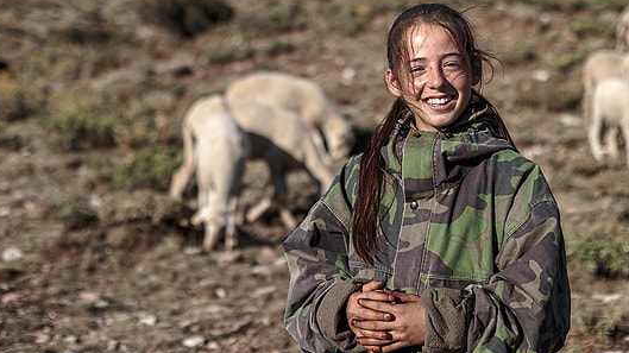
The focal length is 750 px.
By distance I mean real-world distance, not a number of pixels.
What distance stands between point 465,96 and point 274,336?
3.32 m

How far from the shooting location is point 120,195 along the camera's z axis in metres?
7.51

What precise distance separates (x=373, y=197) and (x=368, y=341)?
13.5 inches

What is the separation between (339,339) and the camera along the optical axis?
1713 mm

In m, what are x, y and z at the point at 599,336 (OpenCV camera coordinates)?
(1.57, 0.88, 4.14)

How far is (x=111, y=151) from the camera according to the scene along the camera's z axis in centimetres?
1026

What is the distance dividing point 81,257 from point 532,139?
584 centimetres

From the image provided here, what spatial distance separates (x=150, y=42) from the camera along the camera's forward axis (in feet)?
65.5

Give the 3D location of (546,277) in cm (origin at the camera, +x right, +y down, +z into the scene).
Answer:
(47, 21, 154)

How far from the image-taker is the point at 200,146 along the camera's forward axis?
7.33 meters

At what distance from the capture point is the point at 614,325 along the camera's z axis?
4.21 m

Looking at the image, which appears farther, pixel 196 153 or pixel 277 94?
pixel 277 94

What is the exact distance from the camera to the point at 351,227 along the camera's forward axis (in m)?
1.82

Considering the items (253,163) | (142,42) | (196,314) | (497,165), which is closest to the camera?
(497,165)

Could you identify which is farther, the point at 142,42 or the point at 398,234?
the point at 142,42

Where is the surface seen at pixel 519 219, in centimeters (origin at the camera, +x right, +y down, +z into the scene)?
(44, 9, 163)

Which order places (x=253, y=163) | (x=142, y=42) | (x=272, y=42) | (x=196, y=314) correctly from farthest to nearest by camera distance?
(x=142, y=42), (x=272, y=42), (x=253, y=163), (x=196, y=314)

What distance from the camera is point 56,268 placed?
6.21m

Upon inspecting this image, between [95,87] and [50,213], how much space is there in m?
6.98

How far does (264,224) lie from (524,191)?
6.41 meters

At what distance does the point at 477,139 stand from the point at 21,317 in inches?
164

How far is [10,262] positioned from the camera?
6257 mm
